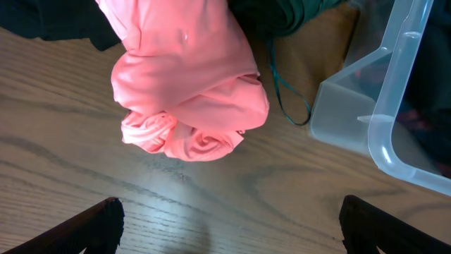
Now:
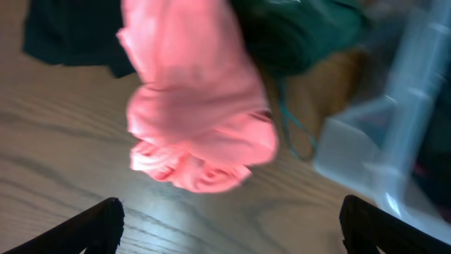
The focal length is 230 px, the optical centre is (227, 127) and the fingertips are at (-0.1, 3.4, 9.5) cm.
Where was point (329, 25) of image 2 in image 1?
out of view
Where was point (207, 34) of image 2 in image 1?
out of view
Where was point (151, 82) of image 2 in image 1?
[133, 49]
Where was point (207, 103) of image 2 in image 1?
[193, 67]
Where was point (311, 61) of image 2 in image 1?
[303, 19]
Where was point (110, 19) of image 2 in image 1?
out of view
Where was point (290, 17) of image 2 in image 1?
out of view
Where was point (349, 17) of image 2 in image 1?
out of view
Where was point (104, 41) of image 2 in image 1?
[80, 10]
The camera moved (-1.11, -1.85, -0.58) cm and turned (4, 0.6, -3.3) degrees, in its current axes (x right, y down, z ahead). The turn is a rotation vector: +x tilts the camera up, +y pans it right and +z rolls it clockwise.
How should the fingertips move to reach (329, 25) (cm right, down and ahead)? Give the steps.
Match in image 1: out of view, so can't triangulate
Estimated depth ≈ 24.2 cm
Right of the camera ≈ 10.8 cm
Down from the camera ≈ -10.9 cm
From the fingertips = (right, down, depth) - fingertips = (10.8, -10.9, 24.2) - (-0.1, 3.4, 9.5) = (10.9, -14.3, 14.7) cm
Between the fingers? no
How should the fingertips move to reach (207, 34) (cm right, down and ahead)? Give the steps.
Match in image 1: out of view, so can't triangulate
Estimated depth ≈ 21.8 cm
Right of the camera = (x - centre x) × depth / focal length = (207 - 227) × 21.8 / 230 = -1.9 cm
Down from the camera = (y - centre y) × depth / focal length = (34 - 127) × 21.8 / 230 = -8.8 cm
From the fingertips = (right, down, depth) - fingertips = (-1.9, -8.8, 21.8) - (-0.1, 3.4, 9.5) = (-1.8, -12.2, 12.3) cm
Between the fingers? no
